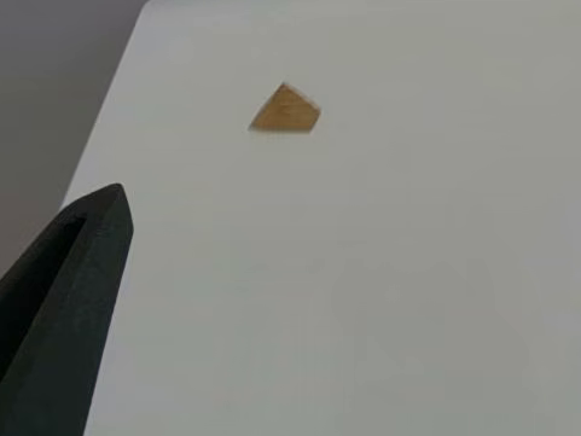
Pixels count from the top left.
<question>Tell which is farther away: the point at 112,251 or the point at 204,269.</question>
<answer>point at 204,269</answer>
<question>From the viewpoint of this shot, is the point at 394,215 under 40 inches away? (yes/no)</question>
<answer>yes</answer>
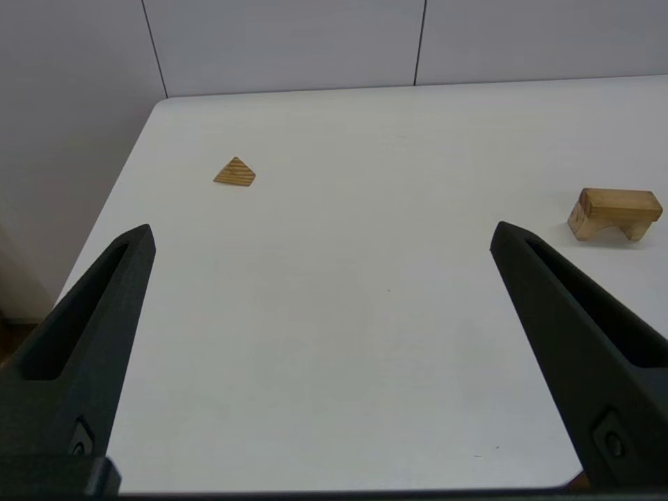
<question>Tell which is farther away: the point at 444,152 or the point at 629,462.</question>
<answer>point at 444,152</answer>
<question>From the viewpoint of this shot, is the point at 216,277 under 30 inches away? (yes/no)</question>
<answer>yes</answer>
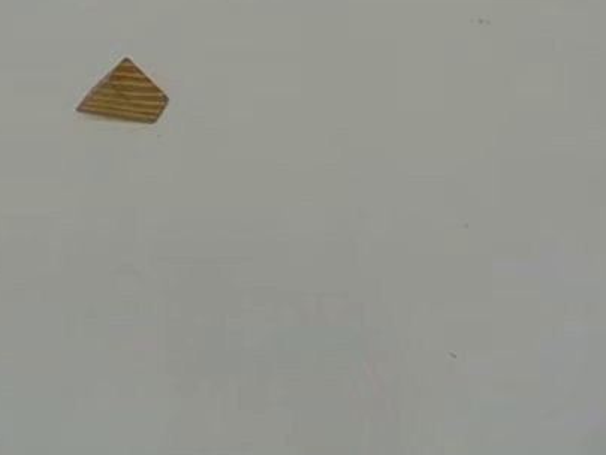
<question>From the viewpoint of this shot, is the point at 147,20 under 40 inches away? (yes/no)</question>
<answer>yes</answer>
